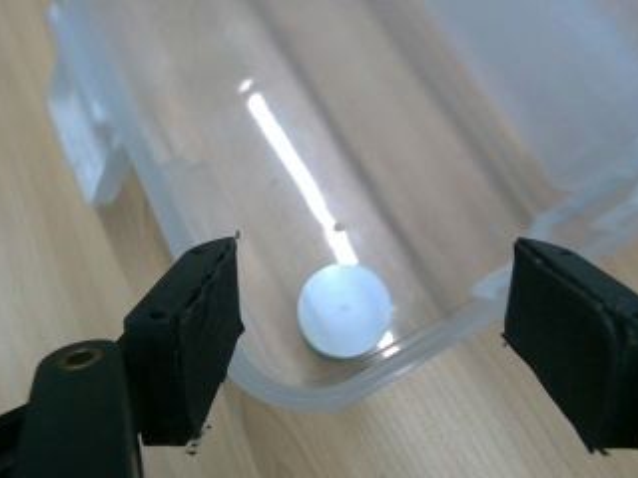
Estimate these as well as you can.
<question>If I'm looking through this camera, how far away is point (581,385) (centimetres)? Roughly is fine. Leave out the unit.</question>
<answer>7</answer>
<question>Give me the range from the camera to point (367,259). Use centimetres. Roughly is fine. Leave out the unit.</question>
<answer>25</answer>
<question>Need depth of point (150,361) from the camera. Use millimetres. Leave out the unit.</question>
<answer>69</answer>
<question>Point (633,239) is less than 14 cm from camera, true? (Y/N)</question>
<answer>N.</answer>
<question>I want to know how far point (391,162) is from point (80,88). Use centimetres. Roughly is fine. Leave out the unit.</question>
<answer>17</answer>
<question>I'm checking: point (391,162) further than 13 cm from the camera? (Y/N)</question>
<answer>Y.</answer>
